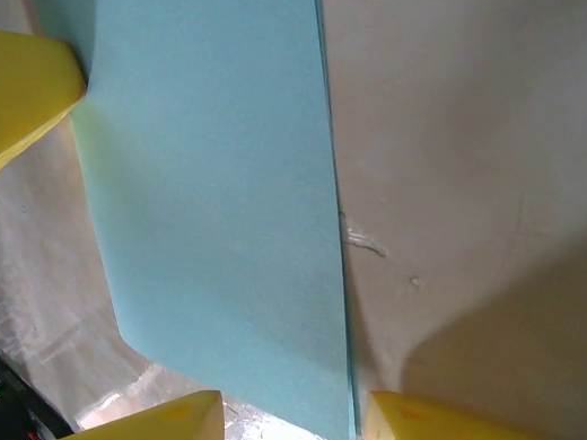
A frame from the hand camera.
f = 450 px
the point at x=11, y=157/the point at x=183, y=355 closer to camera: point at x=11, y=157
which nearer the point at x=84, y=270 or the point at x=268, y=434: point at x=268, y=434
the point at x=183, y=346 depth from viewpoint (centimetres): 14.4
